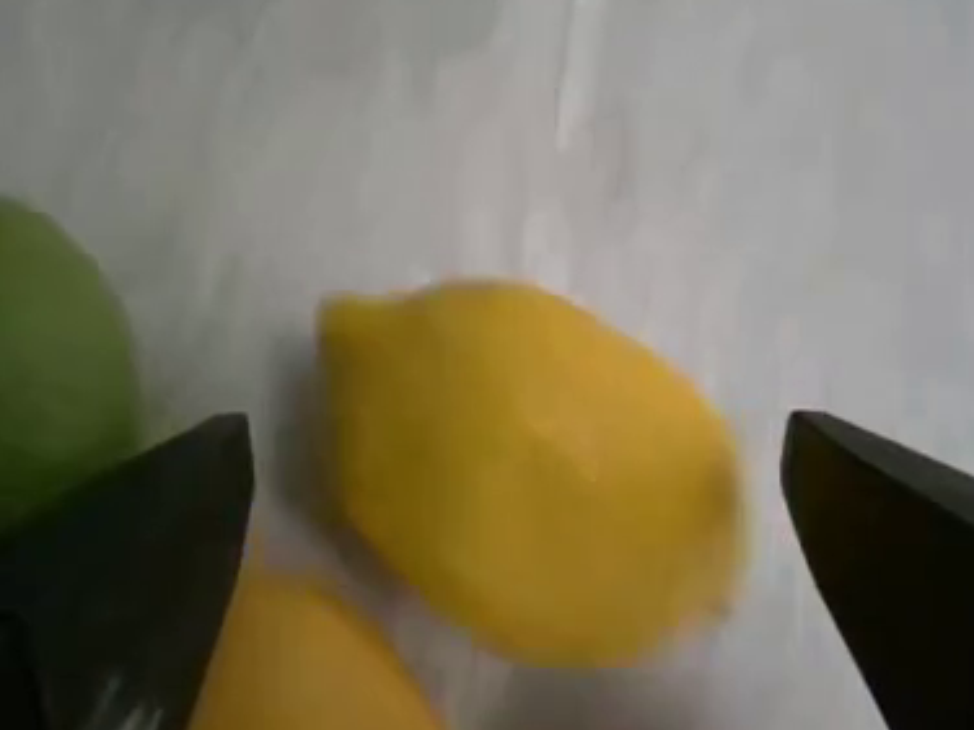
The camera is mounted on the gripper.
**Question:** To get my fingers lined up with the yellow lemon at (521, 475), which way and how far do I move sideways? Answer in centimetres. Digits only. Count left as positive.
**Answer:** -0.1

**Question:** In the wrist-mounted camera's picture, how far above or below the tool's aim does the yellow lemon at (521, 475) appear? Answer in centimetres. Digits only. Positive means up.
**Answer:** -0.4

